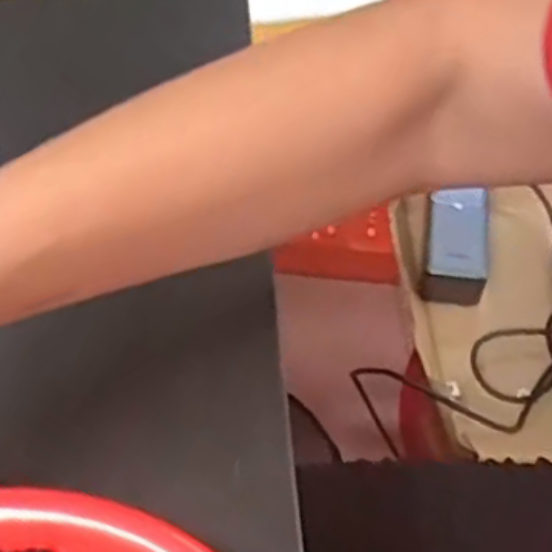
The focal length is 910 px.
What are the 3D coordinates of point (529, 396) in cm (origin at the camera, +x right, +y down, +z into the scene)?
(20.6, 9.6, 76.1)

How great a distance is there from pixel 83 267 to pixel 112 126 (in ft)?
0.15

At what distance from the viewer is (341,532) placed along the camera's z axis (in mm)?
544

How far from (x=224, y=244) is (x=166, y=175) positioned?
0.137 feet

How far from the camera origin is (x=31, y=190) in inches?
10.42

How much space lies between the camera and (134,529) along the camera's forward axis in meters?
0.31

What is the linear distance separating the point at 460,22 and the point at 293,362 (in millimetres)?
866

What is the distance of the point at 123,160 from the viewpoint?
0.27 metres

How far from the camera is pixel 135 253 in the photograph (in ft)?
0.96

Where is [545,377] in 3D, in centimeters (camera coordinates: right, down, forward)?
(21.8, 8.1, 75.9)

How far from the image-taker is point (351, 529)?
0.54 metres

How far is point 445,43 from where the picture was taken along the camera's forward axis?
295 mm

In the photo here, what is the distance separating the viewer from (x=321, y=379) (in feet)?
3.74

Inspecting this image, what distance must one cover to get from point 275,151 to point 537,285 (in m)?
0.57

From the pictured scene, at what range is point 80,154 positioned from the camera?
27.5 centimetres

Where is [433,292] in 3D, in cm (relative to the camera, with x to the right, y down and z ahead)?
(13.8, 1.3, 81.4)
